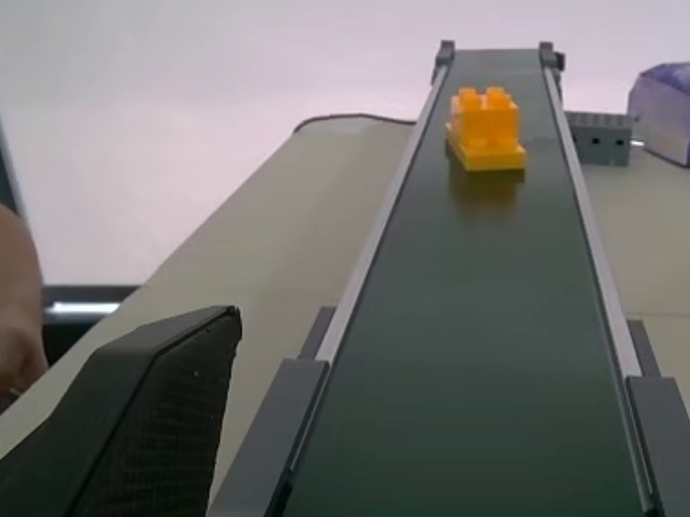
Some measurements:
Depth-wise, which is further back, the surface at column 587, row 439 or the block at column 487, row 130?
The block at column 487, row 130
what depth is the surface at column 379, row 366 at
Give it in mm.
196 mm
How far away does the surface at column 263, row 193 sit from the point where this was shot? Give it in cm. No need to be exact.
59 cm
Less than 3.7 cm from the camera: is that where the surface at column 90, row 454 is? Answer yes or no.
No
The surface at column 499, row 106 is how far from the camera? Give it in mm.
365 mm
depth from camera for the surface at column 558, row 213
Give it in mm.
297 mm
